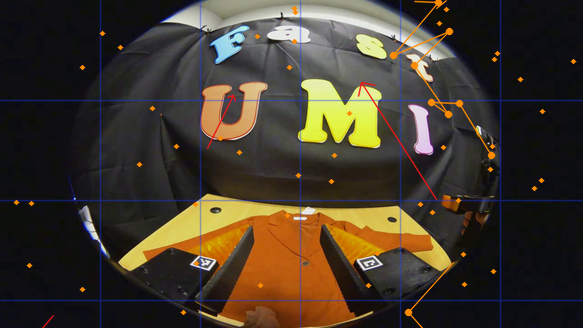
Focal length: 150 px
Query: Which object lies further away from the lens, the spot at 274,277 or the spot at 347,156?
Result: the spot at 347,156
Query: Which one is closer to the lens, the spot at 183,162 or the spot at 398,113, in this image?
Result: the spot at 398,113
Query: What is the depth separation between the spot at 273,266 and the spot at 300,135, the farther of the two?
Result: 0.243 meters
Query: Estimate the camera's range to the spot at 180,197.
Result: 0.642 meters
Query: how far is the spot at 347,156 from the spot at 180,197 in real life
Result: 0.899 meters
